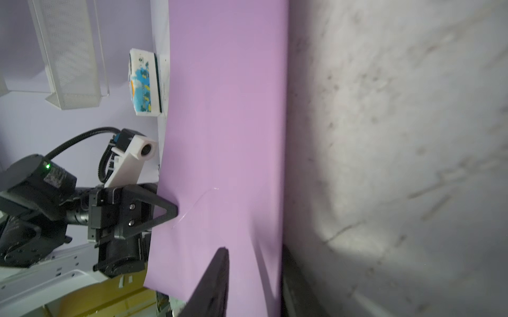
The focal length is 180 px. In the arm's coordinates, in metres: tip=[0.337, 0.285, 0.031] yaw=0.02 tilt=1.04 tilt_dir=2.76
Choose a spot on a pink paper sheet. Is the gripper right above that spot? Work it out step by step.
Pink paper sheet: pixel (223, 165)
Going straight down, the gripper lands at: (270, 245)
Gap right in the image ≈ -0.047 m
Gap up in the image ≈ 0.037 m
Image right, in the arm's axes = (cos(yaw), sin(yaw)) = (cos(0.02), sin(0.02)) = (1.000, 0.020)
Image up, in the arm's axes = (-sin(yaw), cos(yaw)) = (-0.020, 1.000)
Move = gap right × image right + gap up × image up = -0.047 × (1.000, 0.020) + 0.037 × (-0.020, 1.000) = (-0.048, 0.036) m
Target = tip + move = (0.337, 0.285) + (-0.048, 0.036) = (0.289, 0.321) m
Distance to move = √((-0.048)² + 0.036²) = 0.060 m
Lined up (within 0.02 m)? 0.060 ≥ 0.02, so no
